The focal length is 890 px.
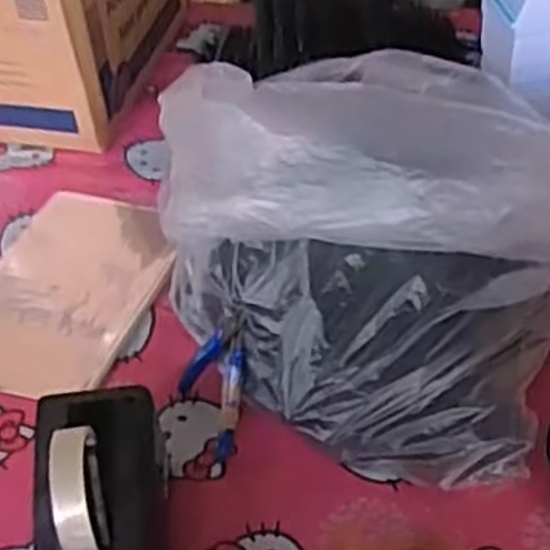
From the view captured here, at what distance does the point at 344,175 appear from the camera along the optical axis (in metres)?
0.606

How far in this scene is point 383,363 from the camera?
639 mm

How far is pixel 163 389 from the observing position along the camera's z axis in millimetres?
770

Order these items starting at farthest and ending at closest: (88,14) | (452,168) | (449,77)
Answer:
(88,14), (449,77), (452,168)

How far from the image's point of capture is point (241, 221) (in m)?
0.651

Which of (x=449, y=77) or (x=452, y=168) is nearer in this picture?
(x=452, y=168)

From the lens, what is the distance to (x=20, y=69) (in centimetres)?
100.1

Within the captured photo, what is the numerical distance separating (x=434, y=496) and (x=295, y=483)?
10.7 centimetres

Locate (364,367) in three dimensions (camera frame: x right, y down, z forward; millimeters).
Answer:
(65, 67, 637)

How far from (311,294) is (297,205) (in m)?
0.069

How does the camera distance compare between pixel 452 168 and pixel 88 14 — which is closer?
pixel 452 168

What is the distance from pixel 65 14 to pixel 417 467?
0.581 metres

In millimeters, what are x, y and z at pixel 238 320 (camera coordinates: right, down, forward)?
(-26, 35, 679)

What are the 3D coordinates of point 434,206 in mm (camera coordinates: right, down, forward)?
(108, -46, 604)

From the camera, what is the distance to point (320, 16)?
109.2cm

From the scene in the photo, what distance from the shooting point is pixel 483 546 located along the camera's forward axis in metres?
0.627

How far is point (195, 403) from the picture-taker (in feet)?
2.502

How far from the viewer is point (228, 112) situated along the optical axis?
640mm

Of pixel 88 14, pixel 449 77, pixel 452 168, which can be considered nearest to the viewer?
pixel 452 168

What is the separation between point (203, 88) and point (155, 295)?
0.253 meters

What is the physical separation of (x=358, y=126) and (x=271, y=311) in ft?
0.489

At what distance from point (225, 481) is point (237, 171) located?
0.237 meters

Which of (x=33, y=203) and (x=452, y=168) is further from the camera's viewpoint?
(x=33, y=203)
